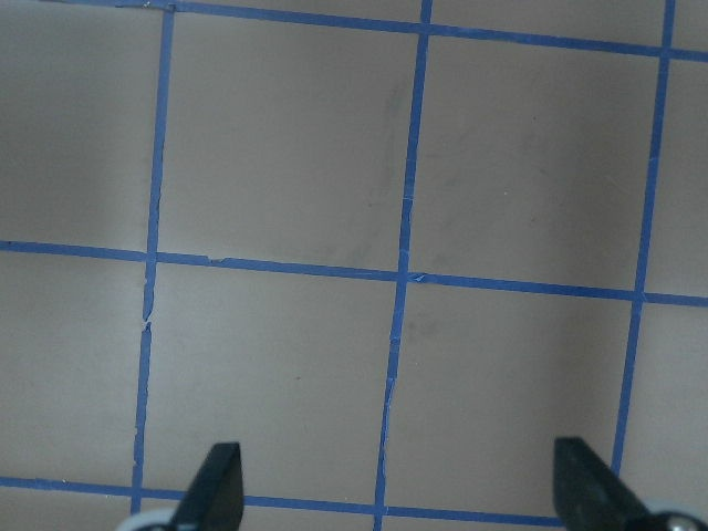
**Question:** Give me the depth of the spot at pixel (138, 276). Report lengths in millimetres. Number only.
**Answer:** 498

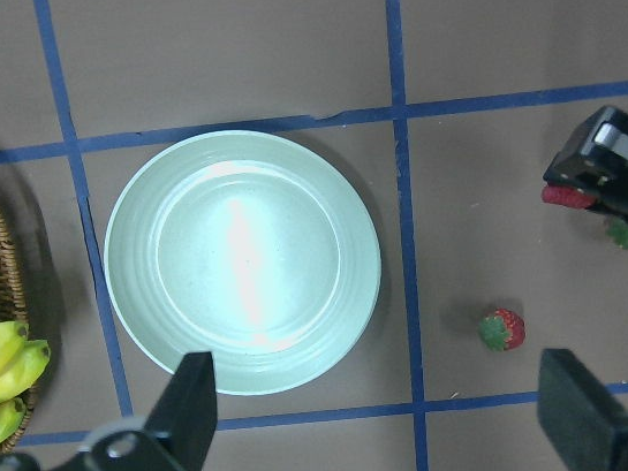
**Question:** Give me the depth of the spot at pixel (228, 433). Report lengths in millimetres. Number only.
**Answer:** 453

